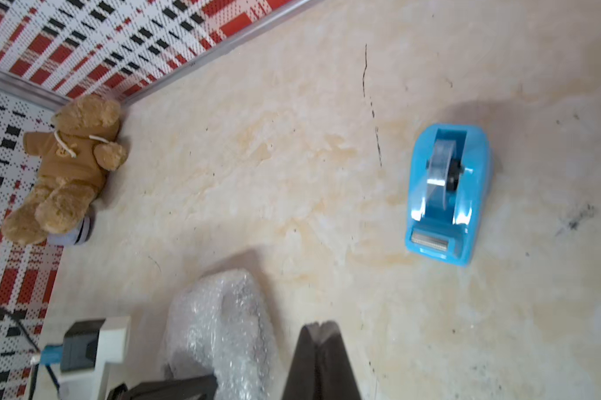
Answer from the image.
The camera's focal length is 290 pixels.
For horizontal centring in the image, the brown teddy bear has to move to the right.
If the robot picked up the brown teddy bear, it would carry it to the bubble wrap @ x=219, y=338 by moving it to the right in the frame.
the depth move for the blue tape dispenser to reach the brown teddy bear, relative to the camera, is farther
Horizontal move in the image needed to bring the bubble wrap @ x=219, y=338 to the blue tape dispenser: right.
